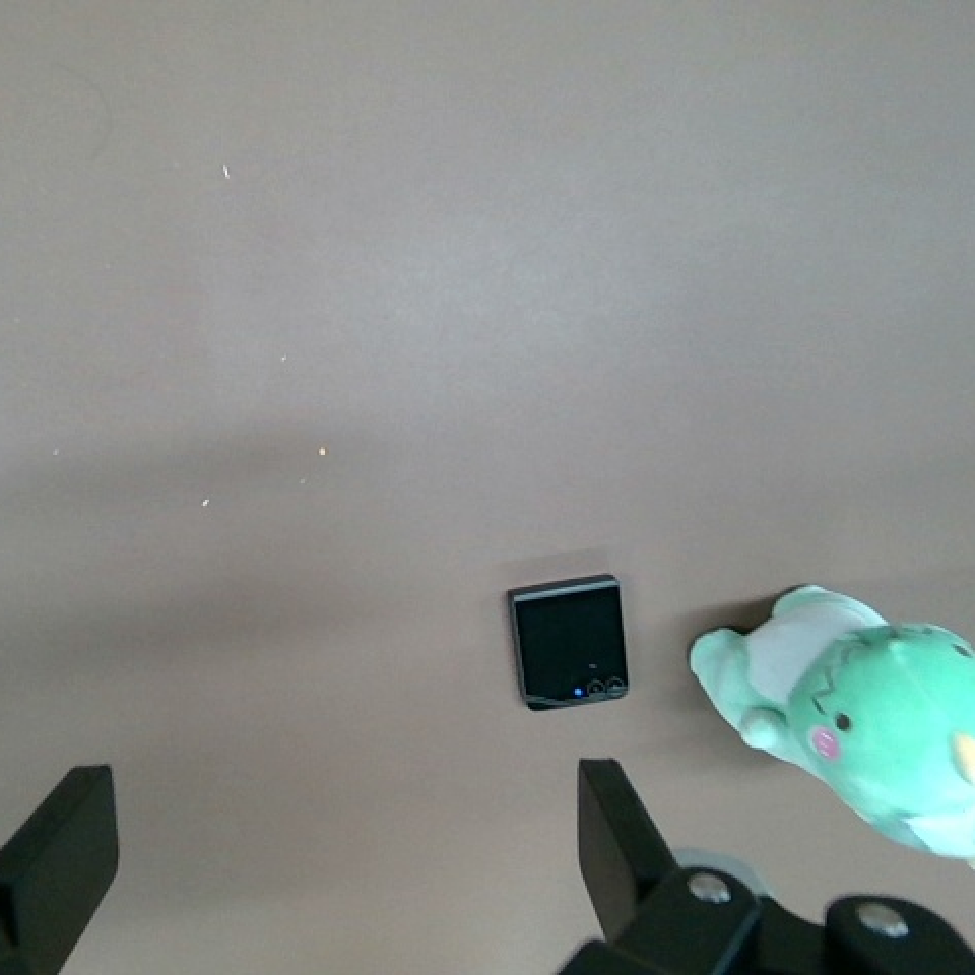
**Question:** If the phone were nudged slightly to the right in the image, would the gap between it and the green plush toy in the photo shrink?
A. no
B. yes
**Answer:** B

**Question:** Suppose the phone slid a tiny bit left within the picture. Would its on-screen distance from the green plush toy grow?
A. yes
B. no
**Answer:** A

